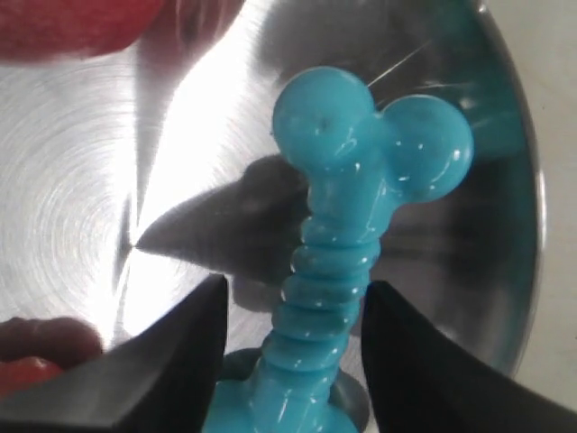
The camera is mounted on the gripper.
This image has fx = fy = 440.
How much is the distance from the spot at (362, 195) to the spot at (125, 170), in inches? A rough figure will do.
3in

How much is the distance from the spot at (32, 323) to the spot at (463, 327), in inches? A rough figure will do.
6in

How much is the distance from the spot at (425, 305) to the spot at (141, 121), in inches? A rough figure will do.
5in

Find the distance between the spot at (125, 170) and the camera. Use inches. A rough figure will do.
6in

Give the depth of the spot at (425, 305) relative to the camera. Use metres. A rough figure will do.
0.16m

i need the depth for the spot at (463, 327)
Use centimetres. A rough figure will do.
16cm

